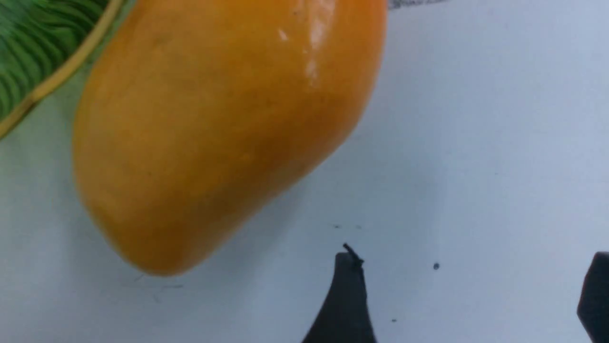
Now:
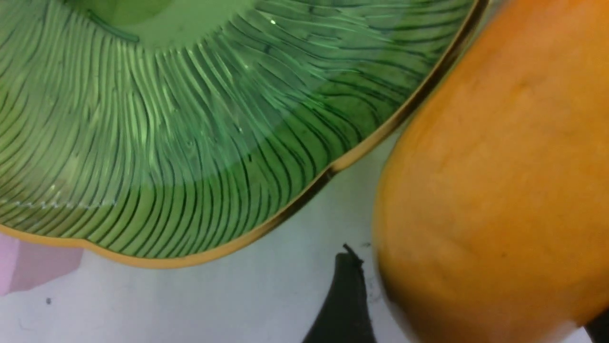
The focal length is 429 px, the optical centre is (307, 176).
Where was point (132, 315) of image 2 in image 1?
out of view
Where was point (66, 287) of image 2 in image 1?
out of view
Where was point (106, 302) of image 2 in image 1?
out of view
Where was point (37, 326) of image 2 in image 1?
out of view
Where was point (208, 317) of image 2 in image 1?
out of view
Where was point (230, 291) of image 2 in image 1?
out of view
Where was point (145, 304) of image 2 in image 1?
out of view
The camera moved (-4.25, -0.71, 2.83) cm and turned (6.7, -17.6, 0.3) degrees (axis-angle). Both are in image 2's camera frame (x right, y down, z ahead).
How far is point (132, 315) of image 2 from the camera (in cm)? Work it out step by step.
Same point in image 1: out of view, so can't triangulate
Estimated depth ≈ 20.1 cm
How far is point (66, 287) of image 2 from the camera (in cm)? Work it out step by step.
Same point in image 1: out of view, so can't triangulate
Estimated depth ≈ 21.4 cm
